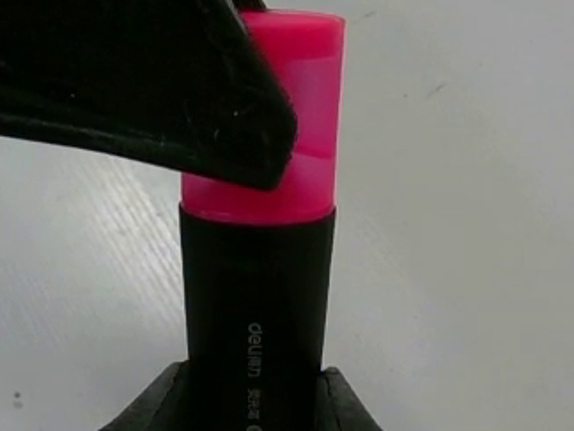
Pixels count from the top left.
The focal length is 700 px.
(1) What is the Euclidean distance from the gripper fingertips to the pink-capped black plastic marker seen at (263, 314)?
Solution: 2.7 cm
